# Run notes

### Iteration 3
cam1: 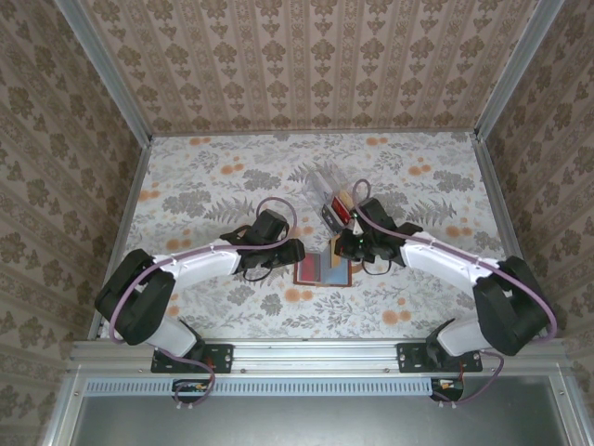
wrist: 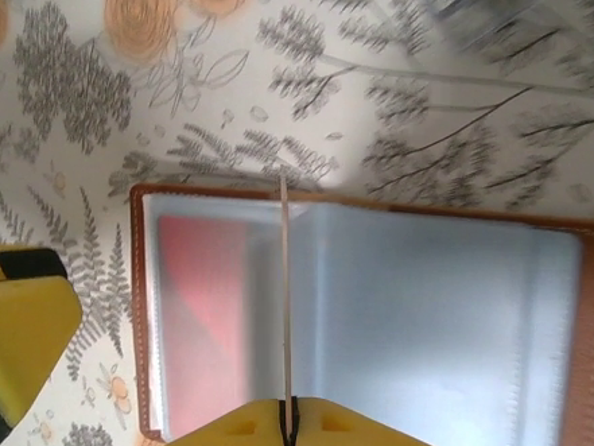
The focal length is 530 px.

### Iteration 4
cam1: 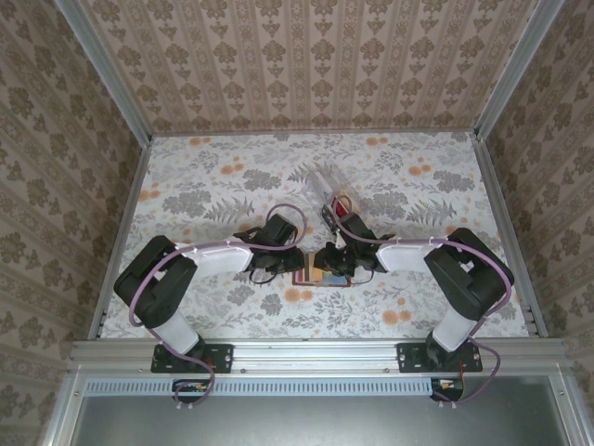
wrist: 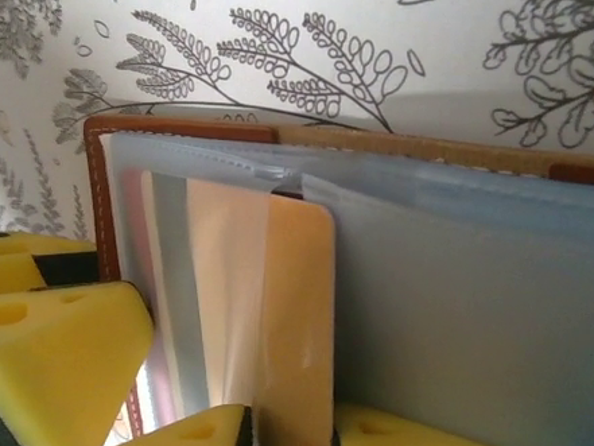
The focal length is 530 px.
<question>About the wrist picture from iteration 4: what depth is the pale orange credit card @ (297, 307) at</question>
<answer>Approximately 7.7 cm.</answer>
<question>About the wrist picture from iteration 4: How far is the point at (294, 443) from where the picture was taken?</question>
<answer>Roughly 8.2 cm from the viewpoint.</answer>
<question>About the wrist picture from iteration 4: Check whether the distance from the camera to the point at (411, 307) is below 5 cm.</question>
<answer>no</answer>
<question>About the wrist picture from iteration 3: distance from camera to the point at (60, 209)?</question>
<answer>Roughly 24.5 cm.</answer>
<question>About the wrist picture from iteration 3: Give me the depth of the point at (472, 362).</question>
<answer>It's roughly 14.3 cm from the lens.</answer>
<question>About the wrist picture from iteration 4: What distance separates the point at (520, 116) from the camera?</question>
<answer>6.4 cm from the camera.</answer>
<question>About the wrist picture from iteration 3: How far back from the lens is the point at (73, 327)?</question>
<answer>Roughly 15.4 cm from the viewpoint.</answer>
